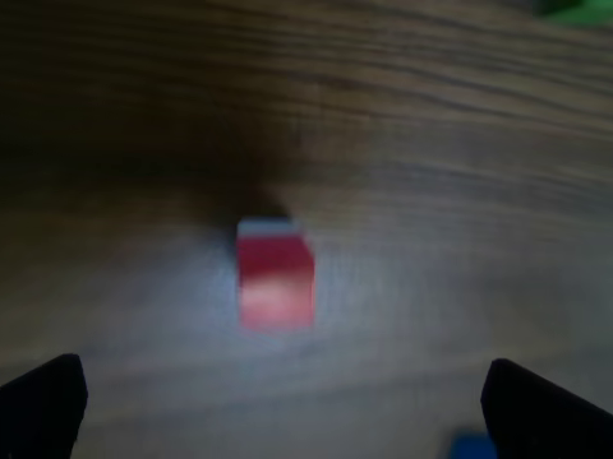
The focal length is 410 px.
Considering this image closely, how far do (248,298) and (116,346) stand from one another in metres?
0.093

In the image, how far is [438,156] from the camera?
19.4 cm

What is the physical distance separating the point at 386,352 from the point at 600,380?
137mm

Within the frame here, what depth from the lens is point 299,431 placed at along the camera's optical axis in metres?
0.221

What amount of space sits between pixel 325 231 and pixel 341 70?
7.1 centimetres

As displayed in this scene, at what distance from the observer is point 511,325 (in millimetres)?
228

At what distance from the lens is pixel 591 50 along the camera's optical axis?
0.194 metres

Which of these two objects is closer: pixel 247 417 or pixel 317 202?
pixel 317 202

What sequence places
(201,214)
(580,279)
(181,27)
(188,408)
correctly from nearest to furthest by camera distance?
(181,27) < (201,214) < (188,408) < (580,279)

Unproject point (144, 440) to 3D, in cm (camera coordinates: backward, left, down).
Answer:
(-20.5, 8.3, 10.8)

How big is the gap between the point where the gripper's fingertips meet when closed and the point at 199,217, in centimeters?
10.2

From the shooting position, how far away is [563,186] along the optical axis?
21.1 cm

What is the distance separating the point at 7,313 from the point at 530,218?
251 millimetres

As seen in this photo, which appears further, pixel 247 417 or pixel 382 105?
pixel 247 417

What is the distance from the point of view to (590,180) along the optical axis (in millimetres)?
213

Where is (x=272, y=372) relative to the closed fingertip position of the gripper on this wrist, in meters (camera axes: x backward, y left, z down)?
(-0.112, 0.011, 0.037)

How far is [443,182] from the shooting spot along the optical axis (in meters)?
0.198

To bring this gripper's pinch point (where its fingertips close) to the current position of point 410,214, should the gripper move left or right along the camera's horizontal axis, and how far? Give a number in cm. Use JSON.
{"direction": "right", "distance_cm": 5.5}

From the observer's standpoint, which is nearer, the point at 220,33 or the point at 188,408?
the point at 220,33

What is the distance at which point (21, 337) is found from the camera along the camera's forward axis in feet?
0.588

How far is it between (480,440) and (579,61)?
0.208 meters

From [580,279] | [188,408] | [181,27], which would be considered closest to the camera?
[181,27]

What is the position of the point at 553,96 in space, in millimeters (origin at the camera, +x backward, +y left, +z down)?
(-197, -113, -61)

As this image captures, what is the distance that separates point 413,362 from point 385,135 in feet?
0.394

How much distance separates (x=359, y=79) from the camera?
0.177 m

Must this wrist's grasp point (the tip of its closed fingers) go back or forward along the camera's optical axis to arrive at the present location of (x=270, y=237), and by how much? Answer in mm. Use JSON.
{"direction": "forward", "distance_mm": 71}

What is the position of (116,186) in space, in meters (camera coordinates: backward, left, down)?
(-0.170, 0.080, -0.018)
